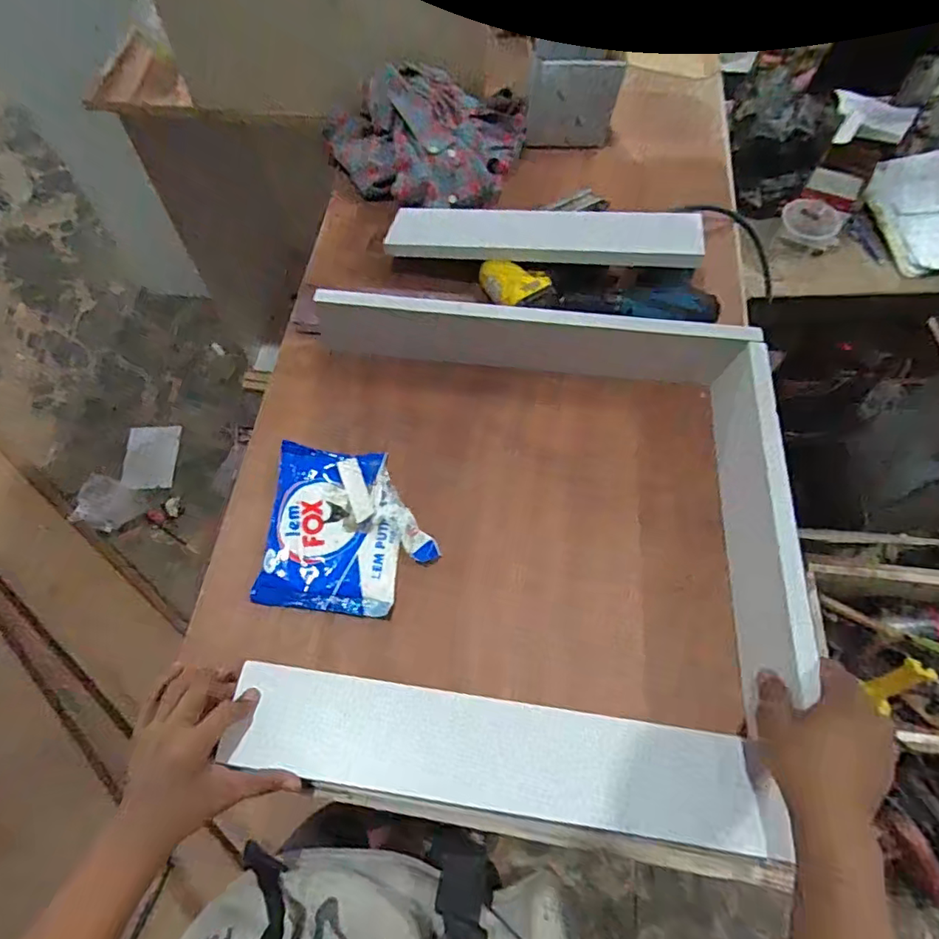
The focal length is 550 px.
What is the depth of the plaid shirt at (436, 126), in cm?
80.9
